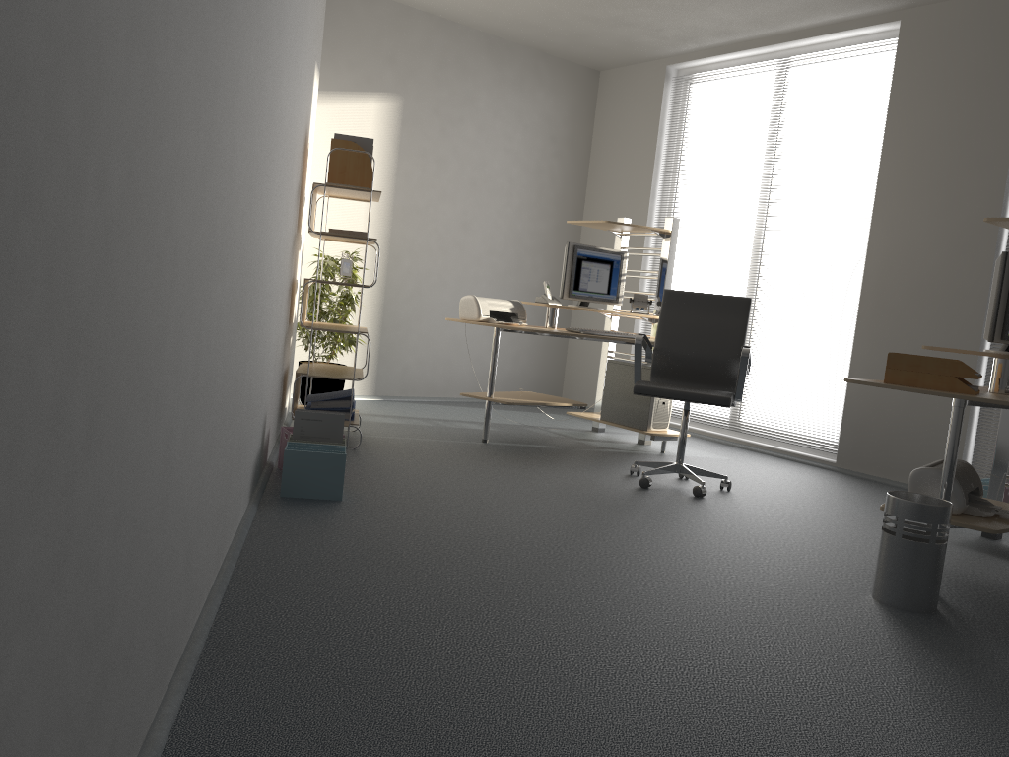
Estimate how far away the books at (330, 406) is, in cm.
493.0
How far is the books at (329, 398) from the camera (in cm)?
492.3
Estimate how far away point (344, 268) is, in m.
4.827
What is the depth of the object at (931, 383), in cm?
329.7
